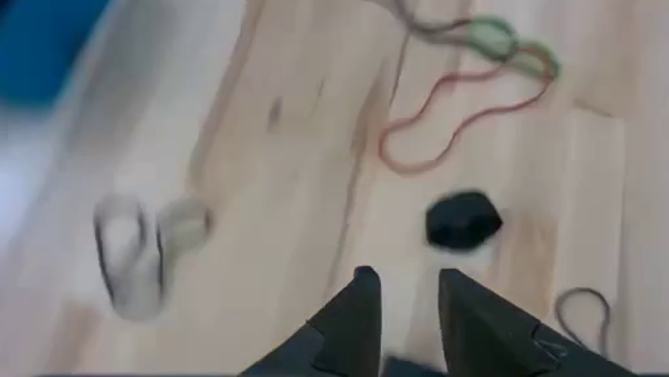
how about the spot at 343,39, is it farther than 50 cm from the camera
No
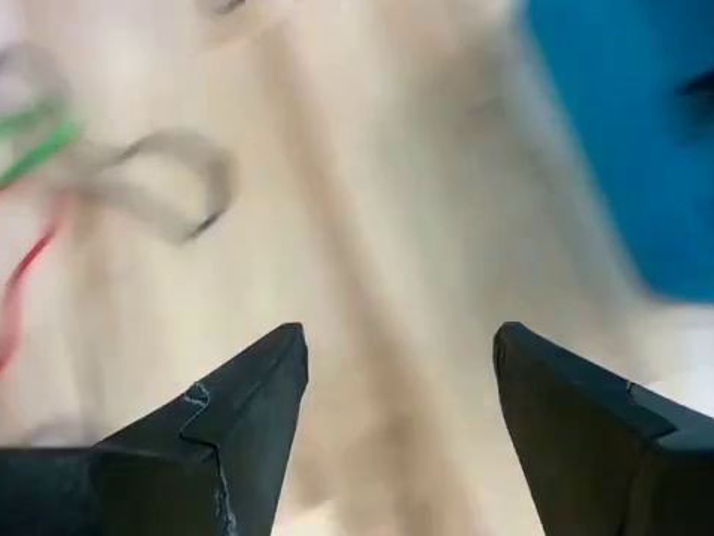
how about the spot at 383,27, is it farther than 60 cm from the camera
No
